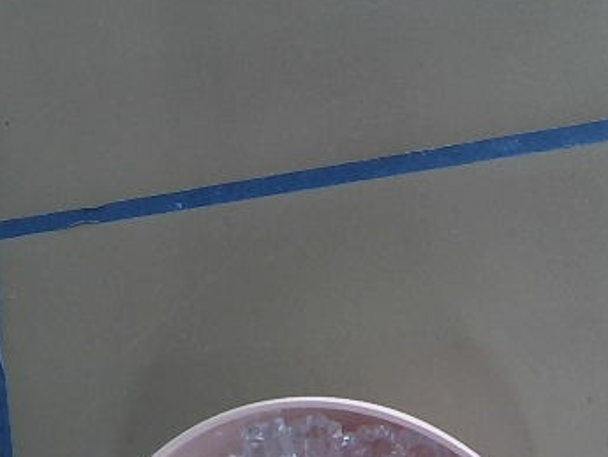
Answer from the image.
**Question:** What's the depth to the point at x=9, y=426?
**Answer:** 44 centimetres

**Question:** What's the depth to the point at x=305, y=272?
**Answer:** 41 centimetres

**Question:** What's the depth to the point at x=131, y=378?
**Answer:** 43 centimetres

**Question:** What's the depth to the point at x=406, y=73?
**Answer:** 40 centimetres

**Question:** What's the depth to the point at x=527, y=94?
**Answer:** 39 centimetres

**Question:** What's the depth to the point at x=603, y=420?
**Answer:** 39 centimetres

